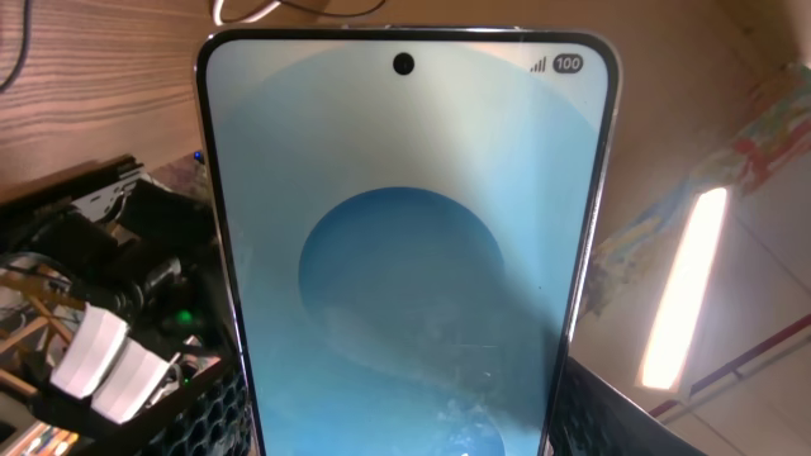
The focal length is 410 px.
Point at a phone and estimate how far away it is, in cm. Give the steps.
Location: (407, 141)
Edge pixels: (222, 241), (589, 241)
Size in the image = 589 - 222 = 367 px
True size ~ 7.2 cm
Distance from the camera = focal length * true size / size in the image = 410 * 7.2 / 367 = 8.0 cm
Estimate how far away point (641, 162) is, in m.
0.883
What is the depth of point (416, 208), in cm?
7.9
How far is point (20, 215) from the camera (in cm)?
41.1
